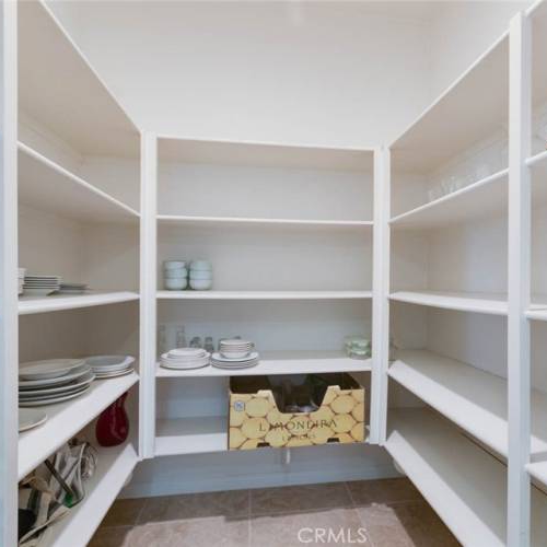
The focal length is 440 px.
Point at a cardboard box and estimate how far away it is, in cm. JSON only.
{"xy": [294, 427], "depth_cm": 168.0}
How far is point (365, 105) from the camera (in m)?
2.141
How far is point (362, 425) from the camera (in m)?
1.734
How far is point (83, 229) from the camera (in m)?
1.882
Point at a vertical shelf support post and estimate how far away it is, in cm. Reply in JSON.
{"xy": [149, 289], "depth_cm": 164.0}
